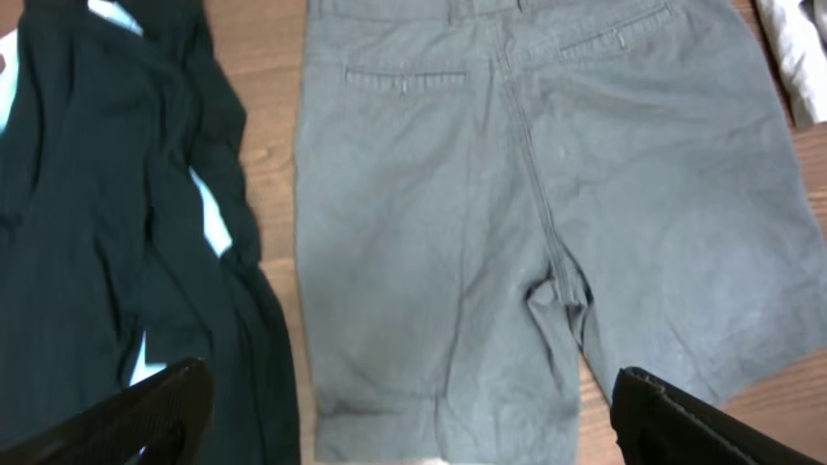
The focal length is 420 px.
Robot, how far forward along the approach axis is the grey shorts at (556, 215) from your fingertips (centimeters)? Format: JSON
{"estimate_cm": 35.3}

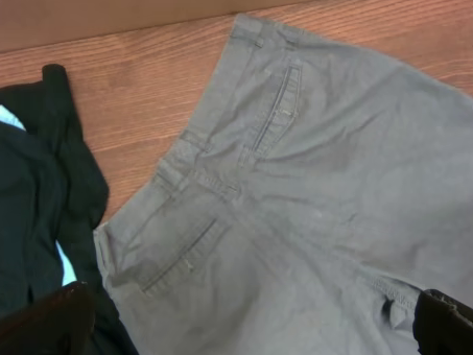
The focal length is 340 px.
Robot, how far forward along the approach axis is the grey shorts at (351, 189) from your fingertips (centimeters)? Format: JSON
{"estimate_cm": 33.7}

